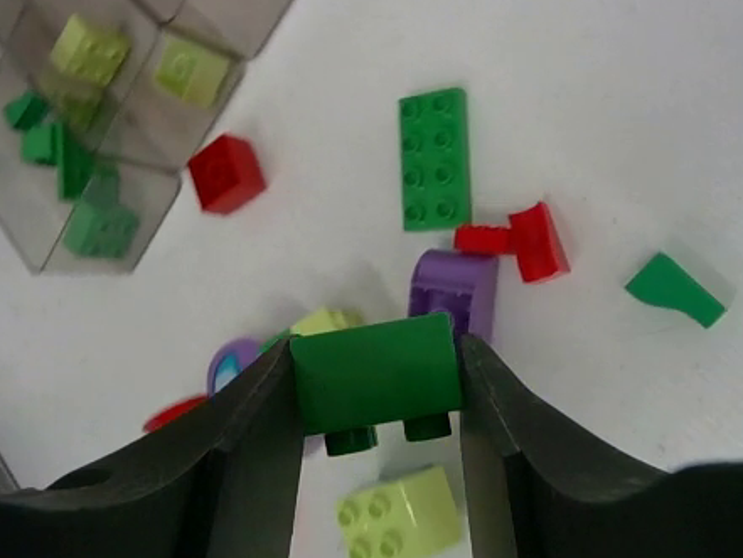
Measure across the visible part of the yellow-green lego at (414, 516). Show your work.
Real span: about 4.8 cm
Edge pixels: (345, 540), (454, 503)
Span in the image = sqrt((454 - 345)^2 + (540 - 503)^2) = 115 px
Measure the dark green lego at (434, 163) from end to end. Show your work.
Real span: about 6.2 cm
Edge pixels: (431, 92), (437, 229)
Span in the image = sqrt((437 - 431)^2 + (229 - 92)^2) = 137 px
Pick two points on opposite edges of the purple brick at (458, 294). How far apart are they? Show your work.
Real span: about 3.5 cm
Edge pixels: (412, 289), (494, 299)
Span in the image = sqrt((494 - 412)^2 + (299 - 289)^2) = 83 px
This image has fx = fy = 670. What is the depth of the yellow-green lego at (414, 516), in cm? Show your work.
Depth = focal length * real span / span in the image = 670 * 4.8 / 115 = 28.0 cm
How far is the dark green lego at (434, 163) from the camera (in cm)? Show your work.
Depth = focal length * real span / span in the image = 670 * 6.2 / 137 = 30.3 cm
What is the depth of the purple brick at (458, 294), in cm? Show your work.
Depth = focal length * real span / span in the image = 670 * 3.5 / 83 = 28.3 cm
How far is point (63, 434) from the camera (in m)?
0.44
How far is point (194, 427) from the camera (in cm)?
9.3
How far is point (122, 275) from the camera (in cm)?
41.8
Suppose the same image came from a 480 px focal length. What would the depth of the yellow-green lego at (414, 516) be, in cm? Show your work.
Depth = focal length * real span / span in the image = 480 * 4.8 / 115 = 20.0 cm
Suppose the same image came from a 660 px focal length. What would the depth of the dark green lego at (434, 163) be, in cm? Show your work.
Depth = focal length * real span / span in the image = 660 * 6.2 / 137 = 29.9 cm
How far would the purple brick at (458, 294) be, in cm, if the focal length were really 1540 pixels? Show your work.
Depth = focal length * real span / span in the image = 1540 * 3.5 / 83 = 64.9 cm
